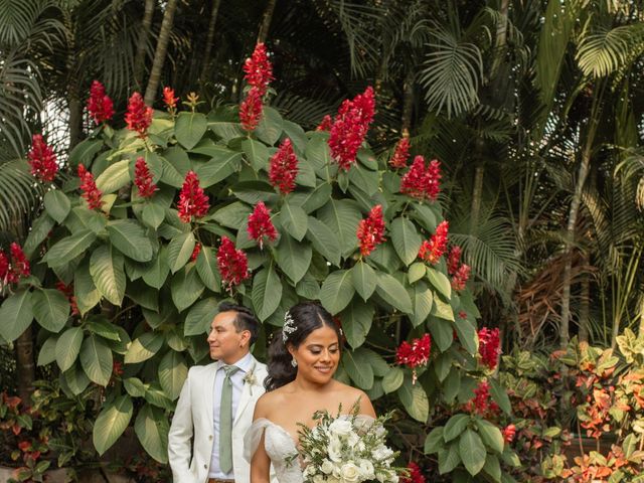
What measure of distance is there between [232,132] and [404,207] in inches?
37.9

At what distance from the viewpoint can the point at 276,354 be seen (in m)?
3.78

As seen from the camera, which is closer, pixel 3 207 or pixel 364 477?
pixel 364 477

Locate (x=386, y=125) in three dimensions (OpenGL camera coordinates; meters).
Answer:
(0.48, 0.85, -7.84)

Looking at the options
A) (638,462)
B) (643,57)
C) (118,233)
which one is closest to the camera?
(118,233)

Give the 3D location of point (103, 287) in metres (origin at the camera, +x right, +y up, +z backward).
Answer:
(-1.01, -0.21, -4.93)

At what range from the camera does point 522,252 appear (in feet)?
24.3

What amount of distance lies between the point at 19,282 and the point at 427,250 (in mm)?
1997

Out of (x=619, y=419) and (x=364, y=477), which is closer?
(x=364, y=477)

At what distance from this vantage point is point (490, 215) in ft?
23.9

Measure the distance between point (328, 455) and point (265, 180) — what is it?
2.13 m

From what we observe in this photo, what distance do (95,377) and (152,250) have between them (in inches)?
26.5

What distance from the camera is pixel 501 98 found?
7230mm

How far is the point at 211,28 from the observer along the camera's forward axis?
7094mm

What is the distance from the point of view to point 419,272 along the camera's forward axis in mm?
5125

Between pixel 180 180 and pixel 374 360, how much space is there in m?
1.29

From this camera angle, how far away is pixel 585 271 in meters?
7.86

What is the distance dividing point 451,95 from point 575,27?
62.0 inches

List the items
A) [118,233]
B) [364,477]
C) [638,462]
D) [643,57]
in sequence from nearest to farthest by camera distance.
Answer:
[364,477] → [118,233] → [638,462] → [643,57]

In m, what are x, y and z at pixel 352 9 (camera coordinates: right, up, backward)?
(0.21, 1.62, -7.45)

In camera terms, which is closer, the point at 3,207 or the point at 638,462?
the point at 3,207

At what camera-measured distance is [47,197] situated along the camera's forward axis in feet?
17.0

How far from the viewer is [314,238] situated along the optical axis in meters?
4.96
